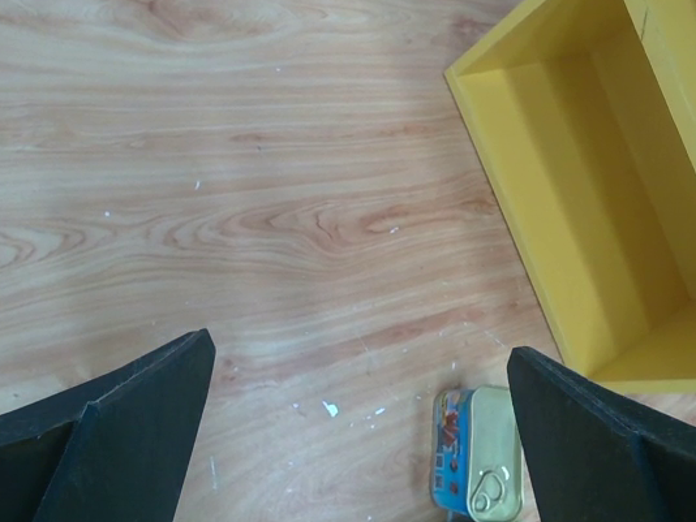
The surface at 327,267 and the surface at 201,354 are 268 mm apart.
A string stretched from the surface at 265,190 to the surface at 647,31 would measure 292 mm.
The surface at 231,261 is at a depth of 370 mm.
